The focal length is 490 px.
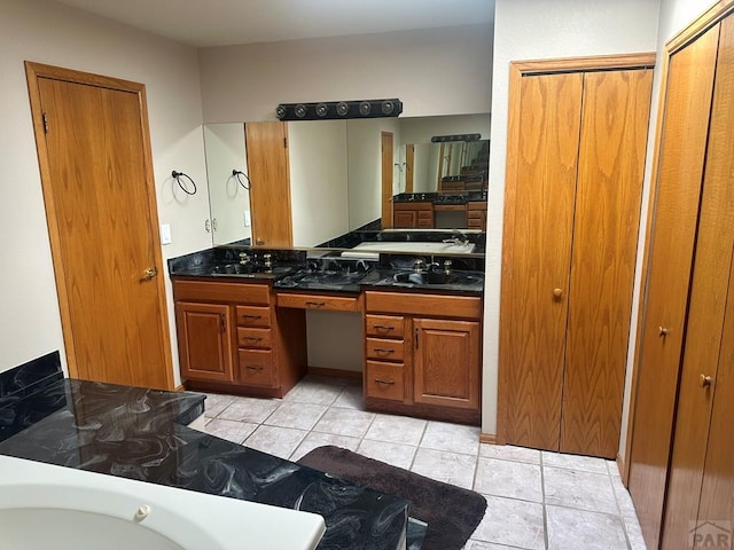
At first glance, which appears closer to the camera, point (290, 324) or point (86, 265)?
point (86, 265)

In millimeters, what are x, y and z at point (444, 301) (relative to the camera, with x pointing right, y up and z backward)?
(454, -158, -2893)

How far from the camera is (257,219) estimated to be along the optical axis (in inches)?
147

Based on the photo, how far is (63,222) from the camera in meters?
2.53

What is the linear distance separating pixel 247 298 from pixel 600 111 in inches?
91.8

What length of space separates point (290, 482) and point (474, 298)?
179 centimetres

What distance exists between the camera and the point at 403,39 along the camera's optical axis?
3154 mm

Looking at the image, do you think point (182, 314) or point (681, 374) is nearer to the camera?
point (681, 374)

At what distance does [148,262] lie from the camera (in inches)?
124

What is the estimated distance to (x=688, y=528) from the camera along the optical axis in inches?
60.6

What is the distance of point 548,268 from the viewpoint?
254cm

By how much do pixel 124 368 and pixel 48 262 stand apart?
32.8 inches

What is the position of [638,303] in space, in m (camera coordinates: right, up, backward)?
(1.30, -0.13, -2.35)

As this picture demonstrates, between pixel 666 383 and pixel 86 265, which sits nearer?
pixel 666 383

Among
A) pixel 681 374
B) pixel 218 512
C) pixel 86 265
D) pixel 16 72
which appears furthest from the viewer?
pixel 86 265

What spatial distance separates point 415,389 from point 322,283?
35.8 inches

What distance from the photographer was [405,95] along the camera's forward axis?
10.6 feet

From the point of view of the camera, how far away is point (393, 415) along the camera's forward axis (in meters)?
3.20

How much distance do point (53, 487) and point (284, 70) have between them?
2.91 meters

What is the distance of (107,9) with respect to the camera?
262 centimetres

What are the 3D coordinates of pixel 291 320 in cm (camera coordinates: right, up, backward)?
(-54, -33, -356)

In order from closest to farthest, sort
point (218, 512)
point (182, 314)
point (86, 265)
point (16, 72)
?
point (218, 512), point (16, 72), point (86, 265), point (182, 314)

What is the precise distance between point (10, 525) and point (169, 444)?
1.36ft
